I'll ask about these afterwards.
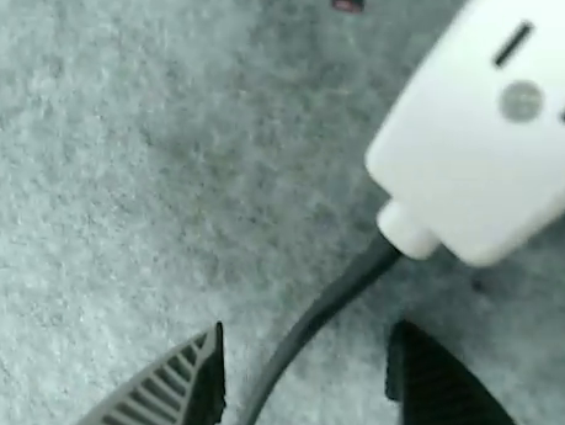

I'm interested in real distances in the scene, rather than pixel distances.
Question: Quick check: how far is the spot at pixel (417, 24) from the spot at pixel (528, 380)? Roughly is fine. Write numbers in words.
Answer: Fifty-nine millimetres.

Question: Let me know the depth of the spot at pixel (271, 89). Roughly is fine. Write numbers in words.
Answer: Ninety-five millimetres.

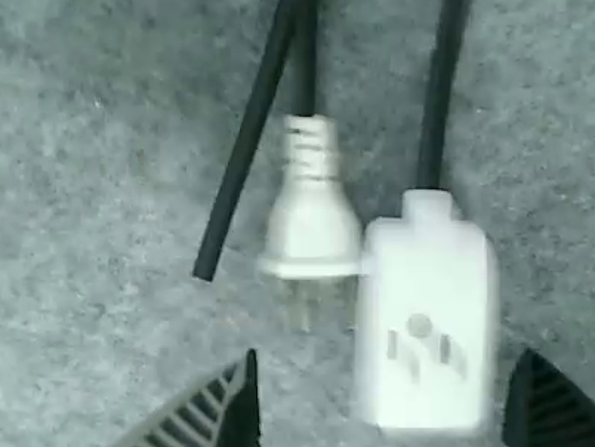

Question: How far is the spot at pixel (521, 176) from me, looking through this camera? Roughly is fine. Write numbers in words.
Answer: One hundred fifty-nine millimetres.

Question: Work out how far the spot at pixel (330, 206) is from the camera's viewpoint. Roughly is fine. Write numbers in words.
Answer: One hundred fifty-three millimetres.

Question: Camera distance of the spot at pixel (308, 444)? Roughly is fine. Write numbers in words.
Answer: Two hundred two millimetres.

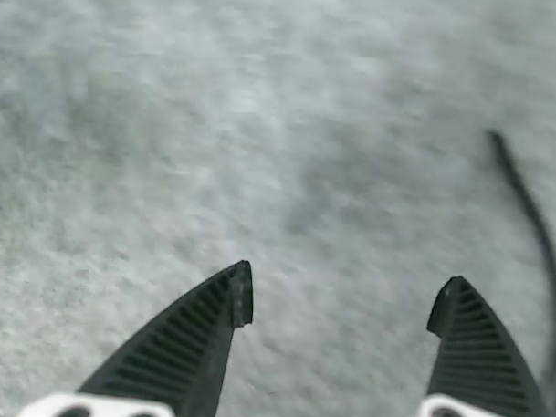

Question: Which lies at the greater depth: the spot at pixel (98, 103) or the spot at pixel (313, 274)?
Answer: The spot at pixel (313, 274).

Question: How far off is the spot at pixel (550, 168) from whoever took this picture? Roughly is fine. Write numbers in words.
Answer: One hundred fifty millimetres.

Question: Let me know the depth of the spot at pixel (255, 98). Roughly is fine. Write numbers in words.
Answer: One hundred thirty-six millimetres.

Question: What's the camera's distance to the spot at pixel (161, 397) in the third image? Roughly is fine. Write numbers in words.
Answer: Eighty-one millimetres.

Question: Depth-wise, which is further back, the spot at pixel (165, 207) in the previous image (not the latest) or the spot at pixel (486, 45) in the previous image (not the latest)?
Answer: The spot at pixel (165, 207) in the previous image (not the latest).

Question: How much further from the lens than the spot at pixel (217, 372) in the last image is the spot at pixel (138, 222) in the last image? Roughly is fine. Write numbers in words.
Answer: Forty-six millimetres.

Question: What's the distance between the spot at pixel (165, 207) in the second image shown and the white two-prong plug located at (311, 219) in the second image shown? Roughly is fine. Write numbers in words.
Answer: Thirty-nine millimetres.

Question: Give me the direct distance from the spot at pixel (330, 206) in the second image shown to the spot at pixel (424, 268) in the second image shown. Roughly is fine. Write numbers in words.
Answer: Thirty millimetres.

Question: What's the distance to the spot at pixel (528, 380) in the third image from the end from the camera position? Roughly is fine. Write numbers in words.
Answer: Ninety-one millimetres.

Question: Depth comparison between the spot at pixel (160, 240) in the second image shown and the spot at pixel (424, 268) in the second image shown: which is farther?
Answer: The spot at pixel (160, 240) in the second image shown.

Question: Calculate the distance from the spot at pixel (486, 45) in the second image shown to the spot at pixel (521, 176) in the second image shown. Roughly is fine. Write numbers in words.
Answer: Thirty-four millimetres.

